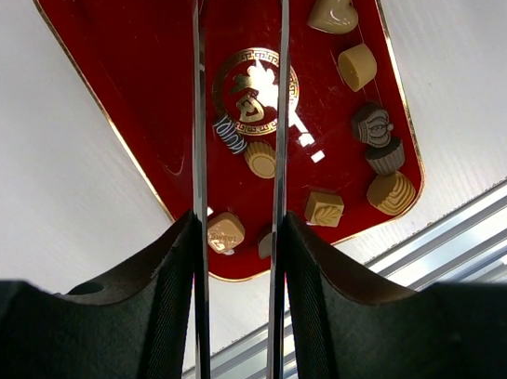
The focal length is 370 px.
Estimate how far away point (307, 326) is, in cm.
8.3
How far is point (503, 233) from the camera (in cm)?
29.4
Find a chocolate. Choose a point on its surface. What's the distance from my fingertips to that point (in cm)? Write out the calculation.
Where the fingertips would meet: at (239, 220), depth ≈ 14.9 cm
Chocolate: at (371, 126), depth ≈ 23.3 cm
Ahead = object depth - fingertip depth = 23.3 - 14.9 = 8.4 cm
Right of the fingertips ≈ 8.3 cm
Down from the fingertips ≈ -4.9 cm
Straight-line distance = √(ahead² + right² + down²) = √(8.4² + 8.3² + (-4.9)²) = 12.8 cm
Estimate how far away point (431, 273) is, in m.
0.306
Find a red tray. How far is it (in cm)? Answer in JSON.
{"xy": [114, 6], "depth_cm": 20.9}
